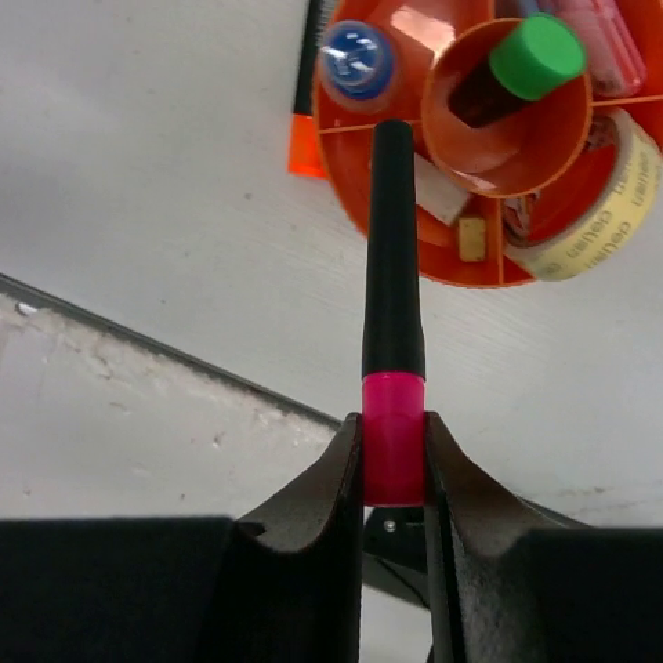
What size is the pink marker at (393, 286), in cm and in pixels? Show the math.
Physical size: about 10.4 cm
Endpoints: (393, 120), (393, 506)
Size in pixels = 506 - 120 = 386 px
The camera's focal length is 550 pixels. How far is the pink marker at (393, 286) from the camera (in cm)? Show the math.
Distance from the camera = focal length * physical size / size in pixels = 550 * 10.4 / 386 = 14.8 cm
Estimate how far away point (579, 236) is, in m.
0.20
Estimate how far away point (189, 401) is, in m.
0.37
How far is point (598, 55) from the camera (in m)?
0.23
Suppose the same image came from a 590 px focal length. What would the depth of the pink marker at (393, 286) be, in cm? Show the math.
Distance from the camera = focal length * physical size / size in pixels = 590 * 10.4 / 386 = 15.9 cm
